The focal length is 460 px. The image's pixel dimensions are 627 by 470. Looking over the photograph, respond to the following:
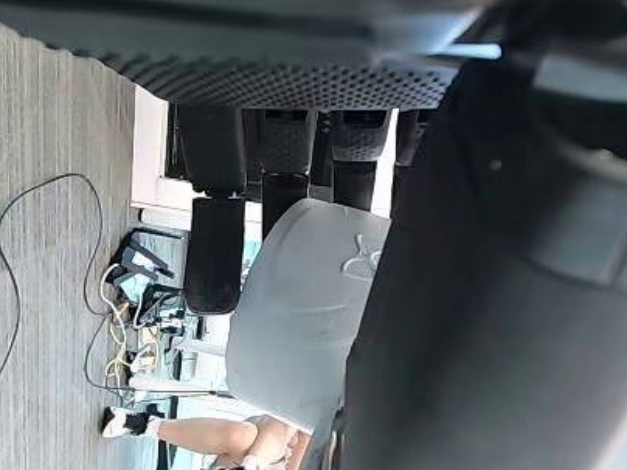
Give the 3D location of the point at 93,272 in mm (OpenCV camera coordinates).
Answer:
(-727, 124, 1552)

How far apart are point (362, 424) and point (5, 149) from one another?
1.284m

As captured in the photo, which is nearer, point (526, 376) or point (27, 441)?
point (526, 376)

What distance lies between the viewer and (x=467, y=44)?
50 mm

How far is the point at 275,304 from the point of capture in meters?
0.124

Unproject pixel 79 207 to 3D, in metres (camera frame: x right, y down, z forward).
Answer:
(-0.702, -0.084, 1.414)

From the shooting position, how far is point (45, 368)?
4.540ft

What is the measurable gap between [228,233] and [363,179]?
0.153 feet

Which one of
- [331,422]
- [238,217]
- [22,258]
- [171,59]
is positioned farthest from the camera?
[22,258]

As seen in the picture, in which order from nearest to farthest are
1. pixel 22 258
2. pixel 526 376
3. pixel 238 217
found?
1. pixel 526 376
2. pixel 238 217
3. pixel 22 258

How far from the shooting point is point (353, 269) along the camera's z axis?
0.415 ft

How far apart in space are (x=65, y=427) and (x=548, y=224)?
183.1 cm

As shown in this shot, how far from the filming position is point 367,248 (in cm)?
13.0

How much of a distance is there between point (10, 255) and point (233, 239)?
1270 millimetres

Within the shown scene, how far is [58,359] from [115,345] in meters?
0.334

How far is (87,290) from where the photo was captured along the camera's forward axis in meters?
1.527

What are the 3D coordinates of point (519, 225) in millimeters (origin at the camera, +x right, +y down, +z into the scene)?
(20, -1, 45)

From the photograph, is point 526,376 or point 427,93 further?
point 427,93

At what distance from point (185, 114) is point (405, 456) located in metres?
0.097

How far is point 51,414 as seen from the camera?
144.9 centimetres

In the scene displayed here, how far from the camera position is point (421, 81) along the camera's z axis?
2.97 inches

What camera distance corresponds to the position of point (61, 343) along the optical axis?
143.6 cm
